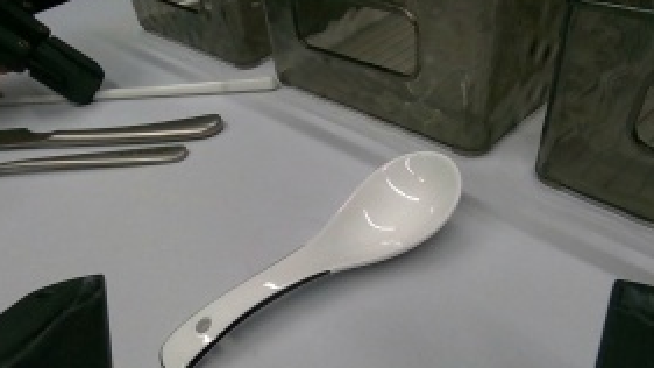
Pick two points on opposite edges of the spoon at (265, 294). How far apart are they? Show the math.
True span ≈ 13.3 cm
Edge pixels: (163, 363), (455, 168)
Span in the image = sqrt((455 - 163)^2 + (363 - 168)^2) = 351 px
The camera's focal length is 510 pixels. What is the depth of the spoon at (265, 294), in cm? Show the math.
Depth = focal length * true span / span in the image = 510 * 13.3 / 351 = 19.3 cm
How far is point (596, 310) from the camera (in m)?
0.169
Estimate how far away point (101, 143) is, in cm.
30.1
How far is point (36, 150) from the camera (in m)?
0.312
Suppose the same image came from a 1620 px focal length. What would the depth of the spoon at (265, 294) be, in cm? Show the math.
Depth = focal length * true span / span in the image = 1620 * 13.3 / 351 = 61.4 cm
